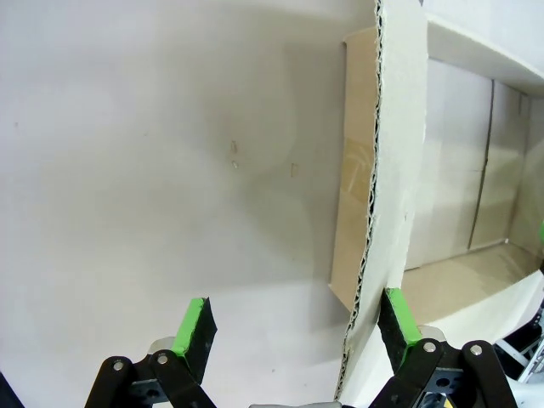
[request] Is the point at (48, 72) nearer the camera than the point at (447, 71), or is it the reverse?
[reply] the point at (48, 72)
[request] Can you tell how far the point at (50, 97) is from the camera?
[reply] 17.9 centimeters
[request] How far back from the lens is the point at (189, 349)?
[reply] 10.2 centimeters
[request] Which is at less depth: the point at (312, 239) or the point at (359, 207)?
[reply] the point at (359, 207)
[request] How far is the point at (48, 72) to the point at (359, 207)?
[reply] 27.9 centimeters
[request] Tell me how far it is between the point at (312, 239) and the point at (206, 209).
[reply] 10.7 centimeters
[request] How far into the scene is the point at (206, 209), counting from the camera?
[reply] 25.2 centimeters
